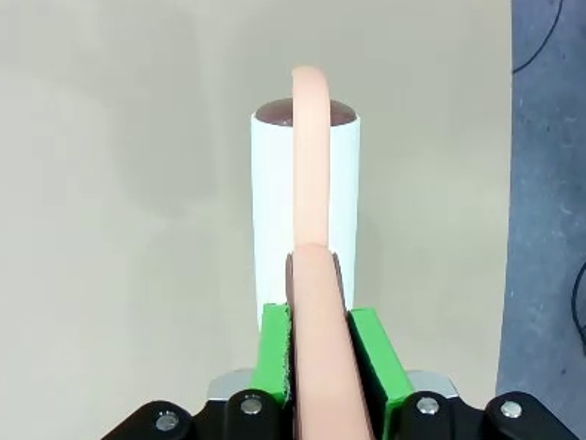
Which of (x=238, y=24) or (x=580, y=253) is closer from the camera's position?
(x=238, y=24)

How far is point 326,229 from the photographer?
0.589ft

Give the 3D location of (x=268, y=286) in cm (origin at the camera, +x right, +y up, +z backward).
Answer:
(-1.0, -2.6, -21.1)

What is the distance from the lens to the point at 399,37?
1.096 feet

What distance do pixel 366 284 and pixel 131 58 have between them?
21.9 centimetres

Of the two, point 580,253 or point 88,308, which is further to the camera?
point 580,253

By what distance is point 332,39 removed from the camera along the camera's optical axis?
1.083 ft

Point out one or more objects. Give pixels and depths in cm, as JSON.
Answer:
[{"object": "roller", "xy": [302, 198], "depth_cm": 17.7}]

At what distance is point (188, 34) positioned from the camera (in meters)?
0.32

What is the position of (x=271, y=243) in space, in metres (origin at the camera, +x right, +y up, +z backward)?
(-0.008, -0.009, -0.202)

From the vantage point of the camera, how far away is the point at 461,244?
0.38 meters

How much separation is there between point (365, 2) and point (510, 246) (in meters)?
1.16

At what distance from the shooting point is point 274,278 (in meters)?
0.21

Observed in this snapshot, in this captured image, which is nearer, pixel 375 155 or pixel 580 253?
pixel 375 155

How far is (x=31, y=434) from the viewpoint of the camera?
0.38m

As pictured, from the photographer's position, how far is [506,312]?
1.38 m

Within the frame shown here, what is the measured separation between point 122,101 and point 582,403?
5.636 feet

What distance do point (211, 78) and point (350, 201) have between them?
17.1 cm
